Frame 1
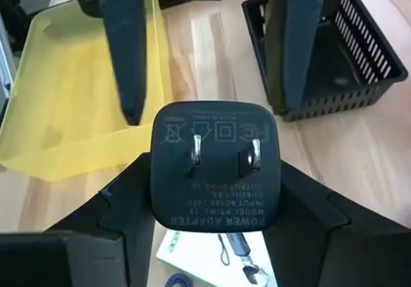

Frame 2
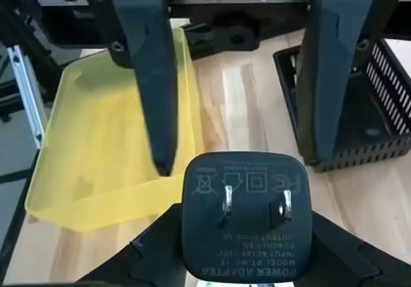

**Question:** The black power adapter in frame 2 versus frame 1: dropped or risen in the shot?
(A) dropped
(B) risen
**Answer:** A

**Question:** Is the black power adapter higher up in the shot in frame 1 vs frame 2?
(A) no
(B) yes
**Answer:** B

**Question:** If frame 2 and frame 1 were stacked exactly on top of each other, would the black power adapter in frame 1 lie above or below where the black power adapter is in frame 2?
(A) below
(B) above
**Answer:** B

